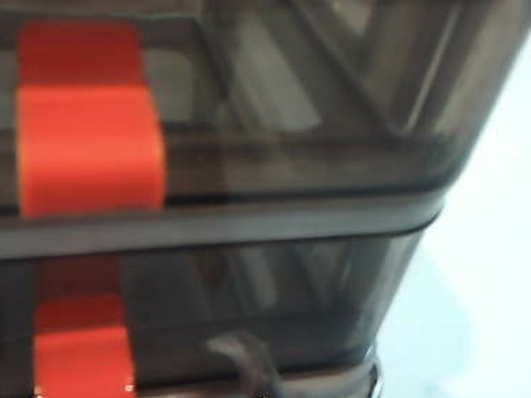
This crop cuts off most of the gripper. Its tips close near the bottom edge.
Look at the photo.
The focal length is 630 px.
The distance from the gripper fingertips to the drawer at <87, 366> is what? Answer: roughly 9 mm
